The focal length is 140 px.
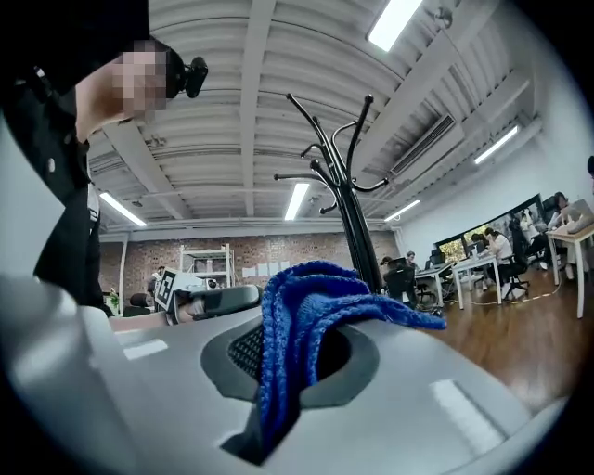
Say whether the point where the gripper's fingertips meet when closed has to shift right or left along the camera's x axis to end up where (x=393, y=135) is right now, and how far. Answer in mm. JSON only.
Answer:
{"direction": "right", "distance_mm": 1589}

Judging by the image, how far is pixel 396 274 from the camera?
187.0cm

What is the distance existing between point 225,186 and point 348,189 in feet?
8.394

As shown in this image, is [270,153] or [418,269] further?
[418,269]

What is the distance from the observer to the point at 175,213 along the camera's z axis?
237.2cm

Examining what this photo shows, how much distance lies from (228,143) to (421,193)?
16.486ft

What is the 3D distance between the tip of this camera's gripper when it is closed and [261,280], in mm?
3271

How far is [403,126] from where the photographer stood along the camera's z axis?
5.043 ft

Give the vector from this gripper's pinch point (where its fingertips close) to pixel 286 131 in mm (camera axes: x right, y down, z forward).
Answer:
(-133, -1462, 1540)

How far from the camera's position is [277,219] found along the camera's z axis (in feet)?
10.574

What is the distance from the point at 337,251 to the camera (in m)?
3.907

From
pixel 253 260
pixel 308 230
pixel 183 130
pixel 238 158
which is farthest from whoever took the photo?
pixel 308 230

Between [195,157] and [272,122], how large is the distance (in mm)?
1273

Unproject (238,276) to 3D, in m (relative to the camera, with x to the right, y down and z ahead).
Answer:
(-1.341, 0.961, 3.001)

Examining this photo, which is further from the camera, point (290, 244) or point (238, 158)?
point (290, 244)

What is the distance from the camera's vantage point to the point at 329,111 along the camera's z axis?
1.409 meters

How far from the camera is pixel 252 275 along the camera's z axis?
3.106 metres

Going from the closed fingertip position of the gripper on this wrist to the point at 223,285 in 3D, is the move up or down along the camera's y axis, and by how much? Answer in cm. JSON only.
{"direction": "down", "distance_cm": 99.1}

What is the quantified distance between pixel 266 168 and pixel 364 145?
64.06 inches

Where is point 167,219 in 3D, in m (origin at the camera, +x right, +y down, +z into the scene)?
(-3.227, -0.390, 2.763)

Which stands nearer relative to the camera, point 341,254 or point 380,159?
point 380,159

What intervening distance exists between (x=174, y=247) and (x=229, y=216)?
1.615 m

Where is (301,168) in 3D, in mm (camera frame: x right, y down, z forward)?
(80, -1190, 2360)

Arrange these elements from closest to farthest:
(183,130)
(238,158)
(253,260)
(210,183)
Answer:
(183,130)
(238,158)
(210,183)
(253,260)

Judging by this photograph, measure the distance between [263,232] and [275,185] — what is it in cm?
129.7

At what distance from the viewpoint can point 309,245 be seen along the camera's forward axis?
375.6 centimetres

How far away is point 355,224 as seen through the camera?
305 millimetres
